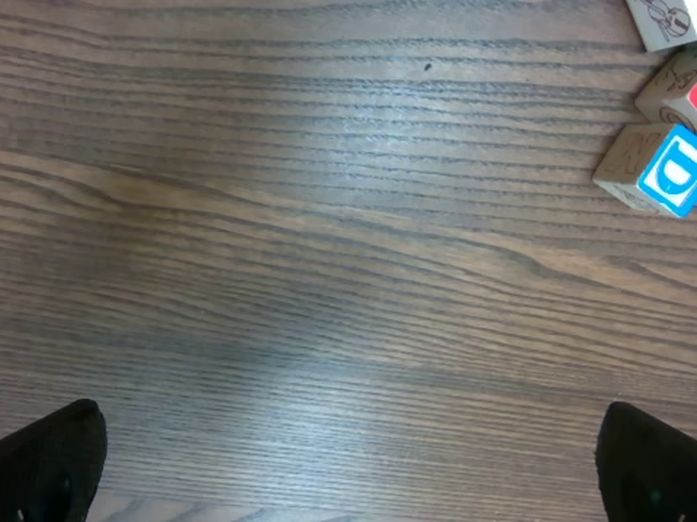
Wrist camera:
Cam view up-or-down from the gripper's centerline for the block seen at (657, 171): Up
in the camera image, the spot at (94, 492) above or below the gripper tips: Below
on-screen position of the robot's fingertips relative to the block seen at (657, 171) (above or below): Below
